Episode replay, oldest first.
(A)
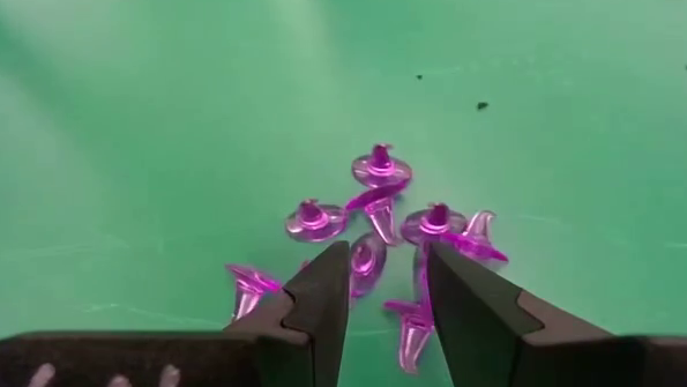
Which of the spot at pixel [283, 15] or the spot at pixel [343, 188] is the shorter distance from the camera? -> The spot at pixel [343, 188]
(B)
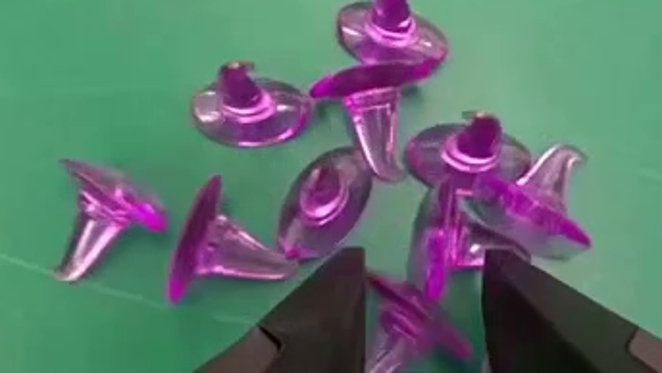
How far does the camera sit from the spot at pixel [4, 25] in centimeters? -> 14.1 cm
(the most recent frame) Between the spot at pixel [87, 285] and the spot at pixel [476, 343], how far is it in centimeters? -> 7.5 cm
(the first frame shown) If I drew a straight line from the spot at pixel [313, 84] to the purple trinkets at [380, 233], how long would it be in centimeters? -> 8.2 cm
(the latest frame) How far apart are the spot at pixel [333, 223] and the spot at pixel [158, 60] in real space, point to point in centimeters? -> 5.3 cm
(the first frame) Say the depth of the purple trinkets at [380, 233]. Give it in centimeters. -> 14.3 cm
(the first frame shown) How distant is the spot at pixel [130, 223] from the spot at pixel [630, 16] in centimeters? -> 24.8 cm
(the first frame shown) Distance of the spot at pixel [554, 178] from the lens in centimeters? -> 14.6 cm
